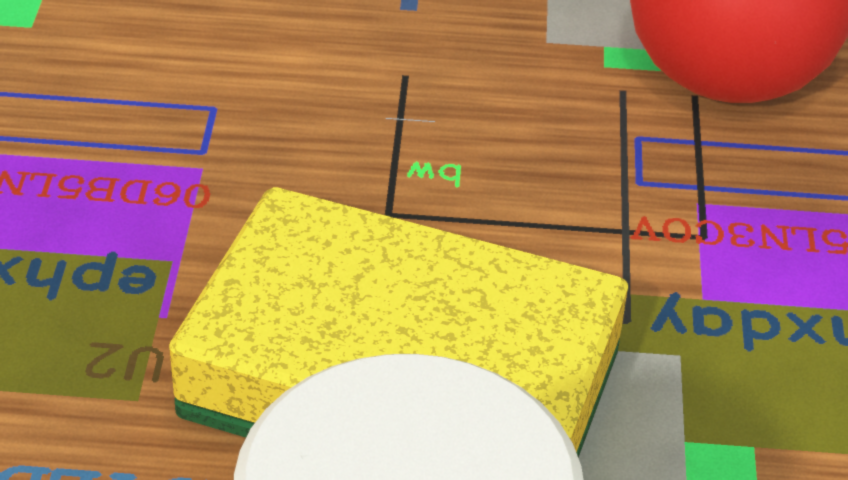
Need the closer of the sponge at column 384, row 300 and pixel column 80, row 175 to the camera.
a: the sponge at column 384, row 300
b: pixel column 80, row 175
a
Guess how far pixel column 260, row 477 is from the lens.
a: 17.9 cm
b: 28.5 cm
b
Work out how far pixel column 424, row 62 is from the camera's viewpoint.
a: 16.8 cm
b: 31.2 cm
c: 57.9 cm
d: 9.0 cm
c
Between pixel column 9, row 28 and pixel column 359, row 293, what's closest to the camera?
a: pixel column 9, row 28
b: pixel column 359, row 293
b
